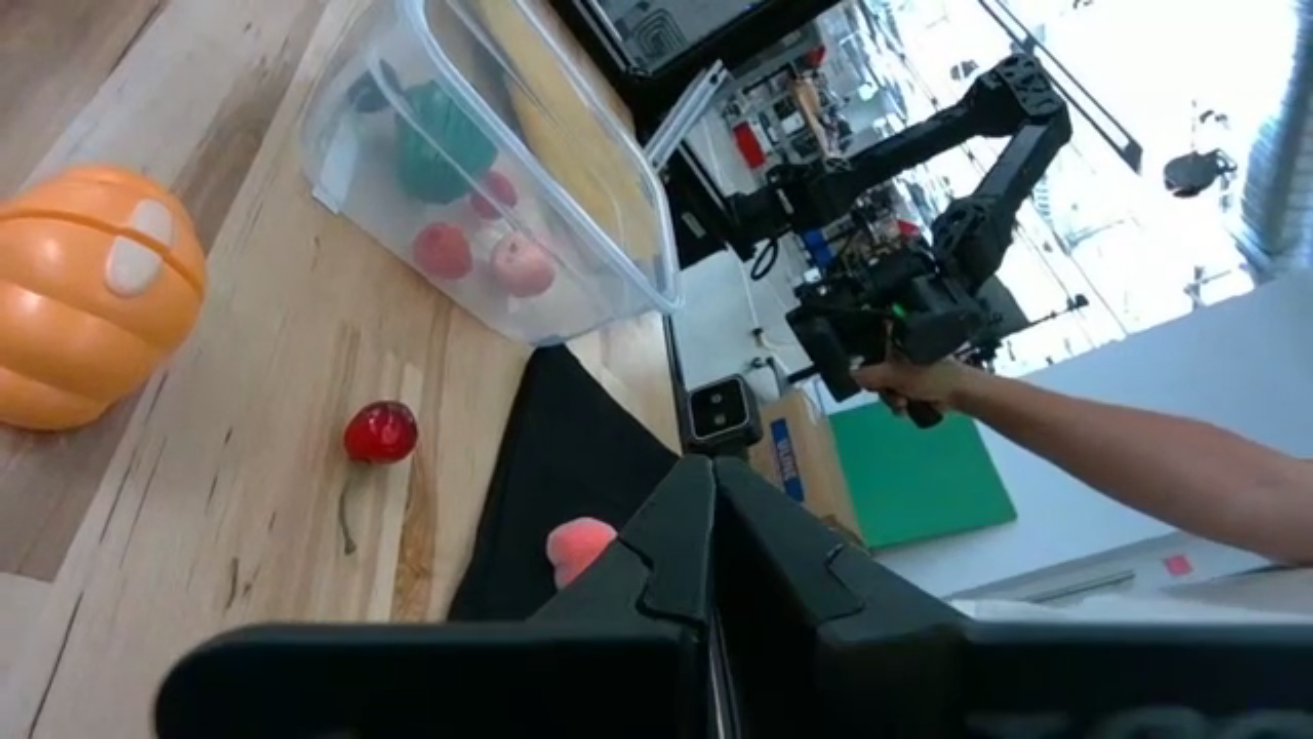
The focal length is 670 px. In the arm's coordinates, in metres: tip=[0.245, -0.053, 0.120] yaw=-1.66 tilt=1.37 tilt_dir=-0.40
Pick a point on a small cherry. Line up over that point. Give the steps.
Small cherry: at (380, 438)
Going straight down, the gripper lands at: (210, 692)
Gap right in the picture: about 0.006 m
Gap up in the picture: about 0.082 m
Picture right, in the arm's axes = (cos(yaw), sin(yaw)) = (cos(-1.66), sin(-1.66)) = (-0.089, -0.996)
Picture up, in the arm's axes = (-sin(yaw), cos(yaw)) = (0.996, -0.089)
Move = gap right * picture right + gap up * picture up = 0.006 * (-0.089, -0.996) + 0.082 * (0.996, -0.089) = (0.081, -0.013) m
Target = tip + move = (0.245, -0.053) + (0.081, -0.013) = (0.326, -0.066) m
Length of the move = sqrt(0.081^2 + (-0.013)^2) = 0.082 m
Already lined up (within 0.02 m)? 0.082 >= 0.02, so no
